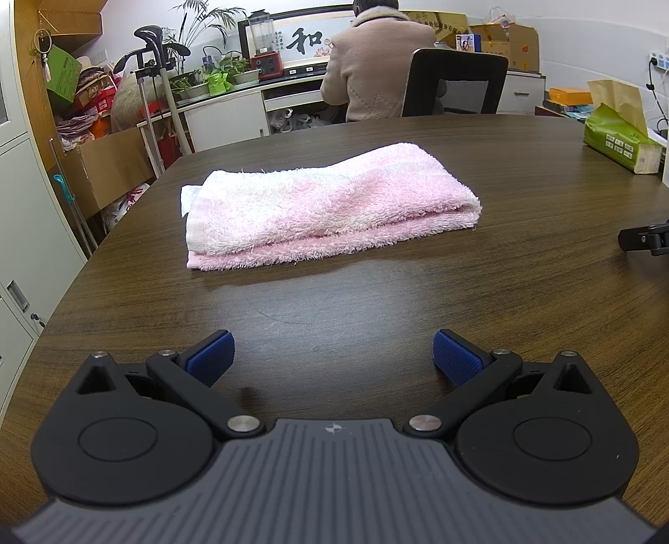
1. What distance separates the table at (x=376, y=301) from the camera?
7.5 in
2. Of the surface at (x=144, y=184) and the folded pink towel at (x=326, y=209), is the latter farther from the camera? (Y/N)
N
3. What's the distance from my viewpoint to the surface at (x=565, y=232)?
8.7 in
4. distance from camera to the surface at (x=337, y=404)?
5.5 in
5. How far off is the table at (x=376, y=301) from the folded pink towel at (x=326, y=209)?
3.2 in
